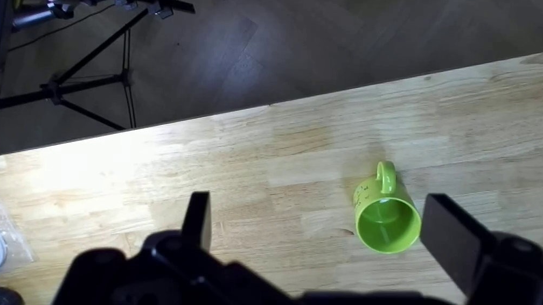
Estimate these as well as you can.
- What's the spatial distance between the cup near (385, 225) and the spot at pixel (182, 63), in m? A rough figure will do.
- 0.99 metres.
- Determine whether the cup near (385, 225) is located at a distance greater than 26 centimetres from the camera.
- Yes.
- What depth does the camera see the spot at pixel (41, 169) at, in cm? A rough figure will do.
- 72 centimetres.
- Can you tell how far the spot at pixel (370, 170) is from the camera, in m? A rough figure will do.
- 0.63 metres.
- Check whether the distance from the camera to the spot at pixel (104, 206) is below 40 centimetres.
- No.
